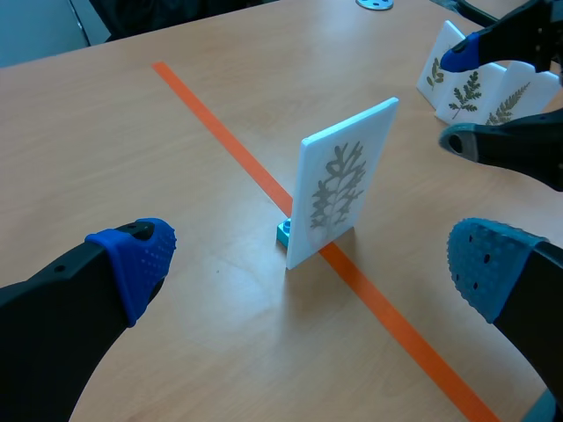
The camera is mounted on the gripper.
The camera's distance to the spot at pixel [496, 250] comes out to 9cm.
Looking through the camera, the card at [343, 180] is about 27cm away.
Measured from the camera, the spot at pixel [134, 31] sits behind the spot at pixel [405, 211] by 40cm.
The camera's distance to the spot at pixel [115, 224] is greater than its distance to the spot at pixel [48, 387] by 27cm.
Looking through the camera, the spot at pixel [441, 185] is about 39cm away.
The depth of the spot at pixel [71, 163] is 38cm.
